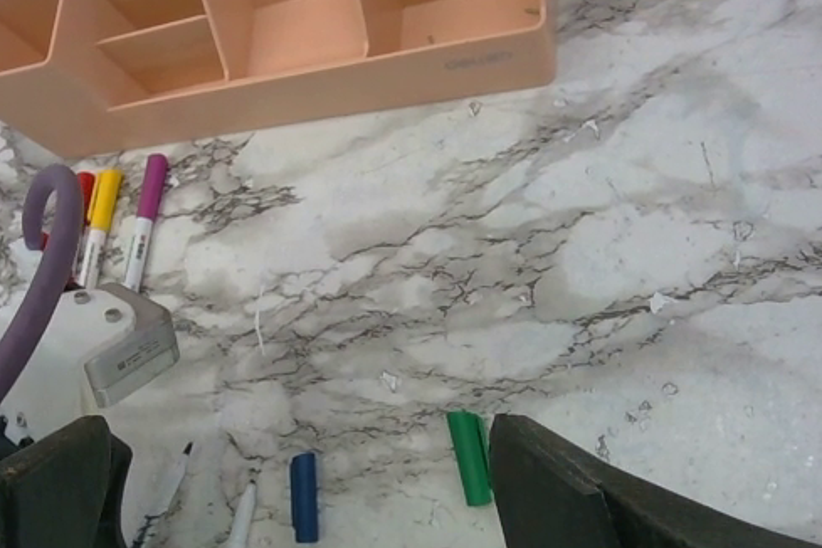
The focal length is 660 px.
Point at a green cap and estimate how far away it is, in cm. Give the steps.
Location: (466, 424)
Edges: (463, 411), (484, 504)
Size in pixels = sqrt((484 - 463)**2 + (504 - 411)**2) = 95 px
Physical size ~ 4.1 cm
Distance from the camera = focal length * physical size / size in pixels = 660 * 4.1 / 95 = 28.5 cm
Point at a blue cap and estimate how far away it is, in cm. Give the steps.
Location: (301, 469)
Edges: (302, 454), (306, 542)
Size in pixels = sqrt((306 - 302)**2 + (542 - 454)**2) = 88 px
Physical size ~ 4.0 cm
Distance from the camera = focal length * physical size / size in pixels = 660 * 4.0 / 88 = 30.0 cm
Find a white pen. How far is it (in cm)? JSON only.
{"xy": [175, 474], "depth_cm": 35.6}
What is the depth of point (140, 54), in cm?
37.6
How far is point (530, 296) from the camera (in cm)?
29.9
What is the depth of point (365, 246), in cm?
34.0
